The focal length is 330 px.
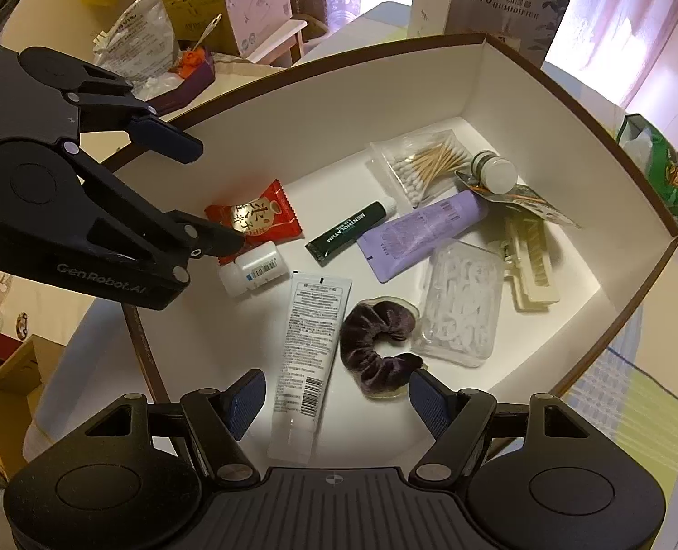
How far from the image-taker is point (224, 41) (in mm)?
826

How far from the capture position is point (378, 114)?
0.278 meters

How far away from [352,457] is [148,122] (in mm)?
248

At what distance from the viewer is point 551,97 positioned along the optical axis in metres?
0.219

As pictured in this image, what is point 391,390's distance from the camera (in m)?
0.200

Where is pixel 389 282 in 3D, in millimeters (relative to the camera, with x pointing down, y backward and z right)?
(6, -264, 40)

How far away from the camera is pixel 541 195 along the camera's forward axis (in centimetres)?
29.0

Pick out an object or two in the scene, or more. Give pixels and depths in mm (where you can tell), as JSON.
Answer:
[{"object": "white printed tube", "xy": [310, 356], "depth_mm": 222}, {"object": "red candy packet", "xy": [256, 219], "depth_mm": 258}, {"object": "small white bottle", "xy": [253, 270], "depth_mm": 242}, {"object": "dark purple scrunchie", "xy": [375, 343]}]

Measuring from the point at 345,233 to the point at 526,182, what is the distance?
20.0cm

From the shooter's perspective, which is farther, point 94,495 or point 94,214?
point 94,214

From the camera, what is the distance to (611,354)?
0.237 metres

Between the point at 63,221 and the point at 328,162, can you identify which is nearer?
the point at 63,221

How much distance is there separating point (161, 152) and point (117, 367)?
0.180m

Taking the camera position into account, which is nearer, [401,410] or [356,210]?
[401,410]

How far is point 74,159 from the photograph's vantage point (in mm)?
88

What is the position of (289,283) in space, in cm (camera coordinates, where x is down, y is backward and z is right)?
(0.7, -26.4, -3.9)

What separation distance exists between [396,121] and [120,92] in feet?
0.791

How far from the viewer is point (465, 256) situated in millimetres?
243
